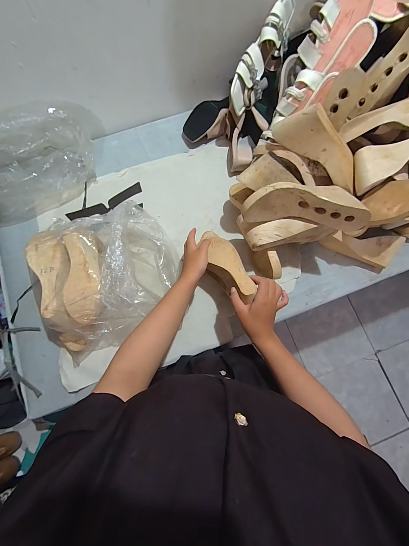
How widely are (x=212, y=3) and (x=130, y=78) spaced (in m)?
0.24

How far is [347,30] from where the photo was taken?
17.34 inches

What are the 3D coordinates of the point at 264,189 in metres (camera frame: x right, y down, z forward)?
(0.114, -0.159, 0.435)

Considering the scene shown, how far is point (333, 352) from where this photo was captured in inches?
51.09

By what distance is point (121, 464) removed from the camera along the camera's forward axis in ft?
0.62

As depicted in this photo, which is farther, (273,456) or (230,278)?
(230,278)

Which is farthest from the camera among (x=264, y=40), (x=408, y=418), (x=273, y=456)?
(x=408, y=418)

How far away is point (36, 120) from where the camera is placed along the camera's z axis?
530 mm

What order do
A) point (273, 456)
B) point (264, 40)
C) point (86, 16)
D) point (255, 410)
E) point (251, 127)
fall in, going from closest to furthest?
point (273, 456) → point (255, 410) → point (86, 16) → point (264, 40) → point (251, 127)

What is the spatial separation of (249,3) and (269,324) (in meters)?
0.71

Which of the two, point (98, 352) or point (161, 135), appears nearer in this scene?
point (98, 352)

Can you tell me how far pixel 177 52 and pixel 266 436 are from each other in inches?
30.32

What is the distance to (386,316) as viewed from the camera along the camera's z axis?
1337 millimetres

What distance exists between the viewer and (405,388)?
1254 mm

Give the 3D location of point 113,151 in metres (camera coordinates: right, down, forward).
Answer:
(-0.266, -0.356, 0.674)

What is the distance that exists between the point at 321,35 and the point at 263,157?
0.814ft

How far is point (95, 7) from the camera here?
44.5 centimetres

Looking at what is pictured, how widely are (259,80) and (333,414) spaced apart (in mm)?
719

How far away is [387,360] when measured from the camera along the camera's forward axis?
1288mm

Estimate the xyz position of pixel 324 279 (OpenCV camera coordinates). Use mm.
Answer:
(315, 17, 601)

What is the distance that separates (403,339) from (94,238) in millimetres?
1654

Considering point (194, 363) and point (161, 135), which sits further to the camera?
point (161, 135)

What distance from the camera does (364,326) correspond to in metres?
1.34
